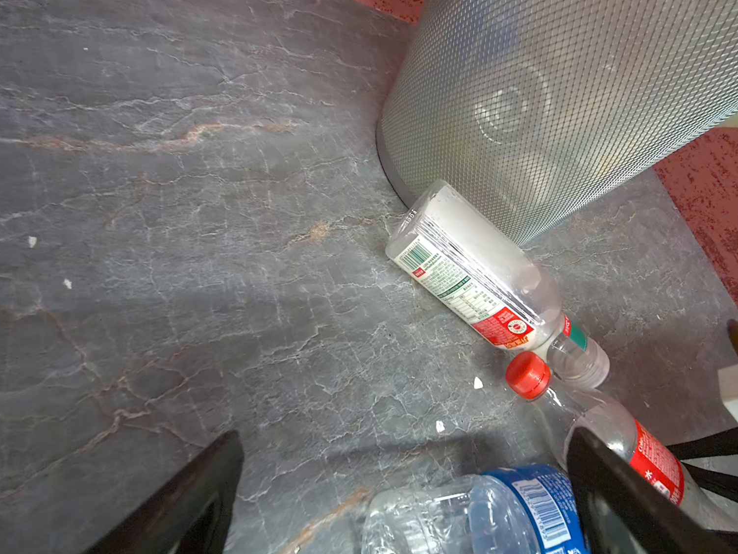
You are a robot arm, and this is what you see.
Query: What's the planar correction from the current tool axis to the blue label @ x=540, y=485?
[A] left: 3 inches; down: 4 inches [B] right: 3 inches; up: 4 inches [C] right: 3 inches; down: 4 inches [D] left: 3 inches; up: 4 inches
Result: [C]
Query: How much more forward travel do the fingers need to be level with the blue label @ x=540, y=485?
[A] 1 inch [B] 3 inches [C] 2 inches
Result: [C]
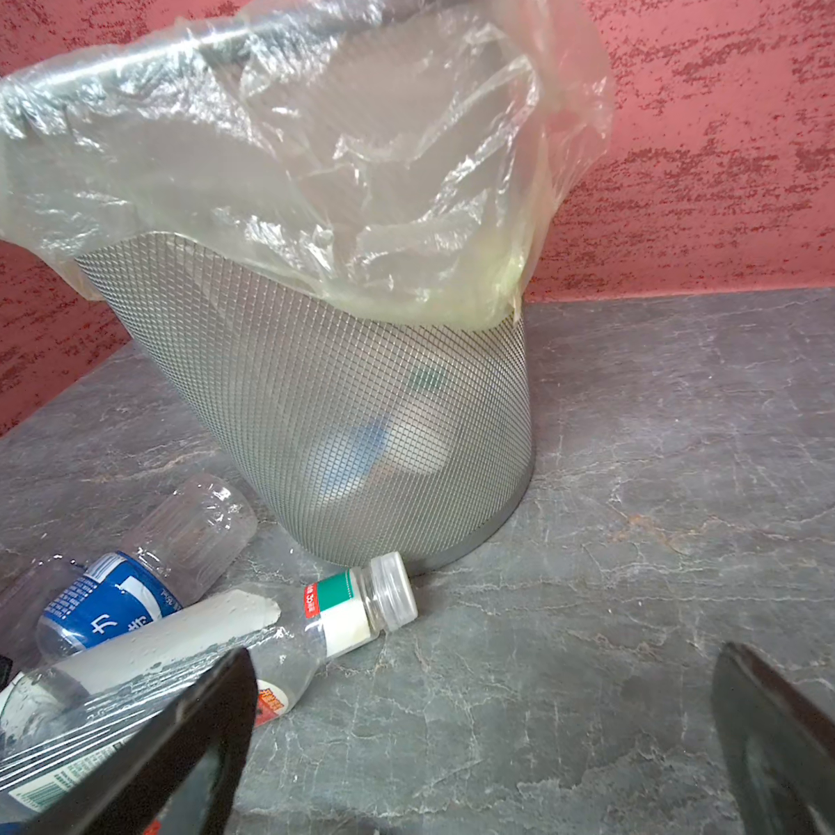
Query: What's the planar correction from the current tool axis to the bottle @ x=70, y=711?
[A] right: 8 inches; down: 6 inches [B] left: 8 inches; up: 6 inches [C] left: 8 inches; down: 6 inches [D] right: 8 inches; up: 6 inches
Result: [C]
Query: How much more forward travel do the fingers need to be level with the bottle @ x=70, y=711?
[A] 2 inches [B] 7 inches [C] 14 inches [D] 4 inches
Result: [D]
